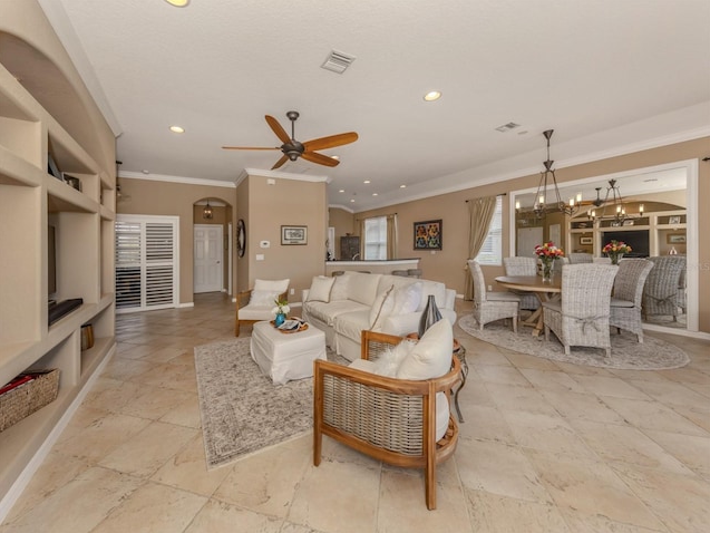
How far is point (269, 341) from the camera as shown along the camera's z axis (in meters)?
2.71

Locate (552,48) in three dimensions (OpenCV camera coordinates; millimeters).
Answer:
(1609, -1778, 2372)

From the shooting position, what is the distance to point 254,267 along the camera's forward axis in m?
5.89

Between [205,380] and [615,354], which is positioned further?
[615,354]

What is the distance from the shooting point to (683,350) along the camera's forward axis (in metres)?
3.45

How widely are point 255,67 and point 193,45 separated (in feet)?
1.61

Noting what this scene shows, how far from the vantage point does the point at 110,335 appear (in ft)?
11.3

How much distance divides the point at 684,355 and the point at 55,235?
674cm

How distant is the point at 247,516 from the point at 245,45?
310 cm

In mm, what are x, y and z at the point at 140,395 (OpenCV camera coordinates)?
(-1810, 1088, 2451)

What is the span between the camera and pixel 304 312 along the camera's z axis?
435 cm

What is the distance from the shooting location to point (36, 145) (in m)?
1.74

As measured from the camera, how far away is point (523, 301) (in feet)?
16.3

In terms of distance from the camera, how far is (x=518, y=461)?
5.56 ft

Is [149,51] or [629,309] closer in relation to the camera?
[149,51]

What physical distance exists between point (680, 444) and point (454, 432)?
1539 mm

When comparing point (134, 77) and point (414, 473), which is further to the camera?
point (134, 77)

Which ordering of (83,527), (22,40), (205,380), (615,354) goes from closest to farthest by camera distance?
(83,527)
(22,40)
(205,380)
(615,354)

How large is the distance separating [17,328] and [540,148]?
20.5ft

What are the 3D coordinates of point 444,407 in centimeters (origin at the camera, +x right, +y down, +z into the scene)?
(48, 75, 155)

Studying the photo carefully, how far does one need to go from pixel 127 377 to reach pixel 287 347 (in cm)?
161

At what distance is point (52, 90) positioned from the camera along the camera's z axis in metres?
2.42

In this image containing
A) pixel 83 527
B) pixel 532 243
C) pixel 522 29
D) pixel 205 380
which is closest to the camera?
pixel 83 527
